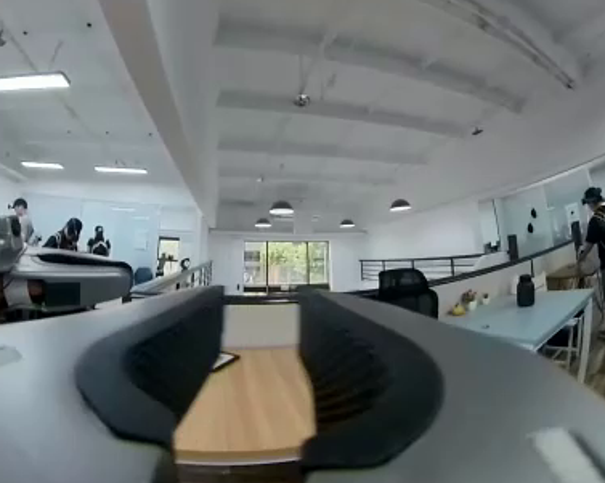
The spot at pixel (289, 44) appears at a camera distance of 7.1 feet.
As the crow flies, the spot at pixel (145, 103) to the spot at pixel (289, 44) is 6.3 feet.
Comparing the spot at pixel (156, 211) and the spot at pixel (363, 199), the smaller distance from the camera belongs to the spot at pixel (156, 211).
